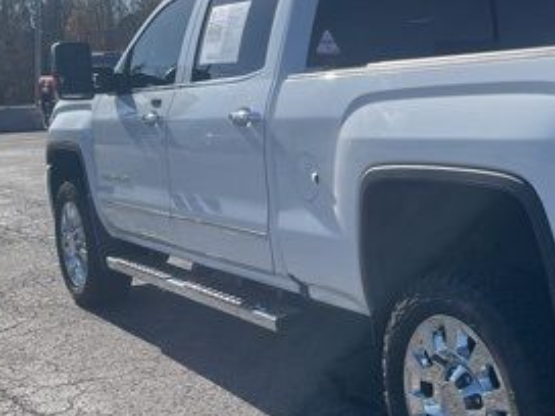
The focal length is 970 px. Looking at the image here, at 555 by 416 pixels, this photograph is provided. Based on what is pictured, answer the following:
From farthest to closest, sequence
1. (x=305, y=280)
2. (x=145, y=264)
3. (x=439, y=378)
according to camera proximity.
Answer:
(x=145, y=264), (x=305, y=280), (x=439, y=378)

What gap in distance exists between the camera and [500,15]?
476cm

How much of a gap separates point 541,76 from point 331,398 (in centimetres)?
248

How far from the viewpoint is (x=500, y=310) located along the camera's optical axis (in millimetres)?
3055

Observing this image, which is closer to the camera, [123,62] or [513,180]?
[513,180]

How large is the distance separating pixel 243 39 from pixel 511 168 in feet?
6.98

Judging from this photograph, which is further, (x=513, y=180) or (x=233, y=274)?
(x=233, y=274)

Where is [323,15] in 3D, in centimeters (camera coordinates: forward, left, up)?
(432, -21, 86)

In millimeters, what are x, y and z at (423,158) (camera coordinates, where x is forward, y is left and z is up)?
(3224, -487, 167)

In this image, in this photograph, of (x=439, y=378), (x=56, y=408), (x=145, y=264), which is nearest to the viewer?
(x=439, y=378)

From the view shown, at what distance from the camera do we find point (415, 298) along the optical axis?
3374 mm

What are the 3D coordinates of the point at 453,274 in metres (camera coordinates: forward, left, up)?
(3.25, -0.60, -0.22)

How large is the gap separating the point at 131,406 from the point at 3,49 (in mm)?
54169

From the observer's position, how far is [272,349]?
5.69 meters

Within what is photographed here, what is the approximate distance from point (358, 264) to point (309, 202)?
40 centimetres

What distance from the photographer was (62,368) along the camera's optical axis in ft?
18.7

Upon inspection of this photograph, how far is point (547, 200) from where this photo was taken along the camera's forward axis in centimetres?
277

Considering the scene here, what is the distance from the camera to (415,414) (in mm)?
3523

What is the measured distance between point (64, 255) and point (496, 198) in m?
4.84

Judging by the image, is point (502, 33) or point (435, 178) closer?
point (435, 178)

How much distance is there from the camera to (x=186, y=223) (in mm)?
5241

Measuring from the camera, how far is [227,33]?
16.0 ft

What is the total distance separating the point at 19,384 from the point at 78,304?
1.71 m
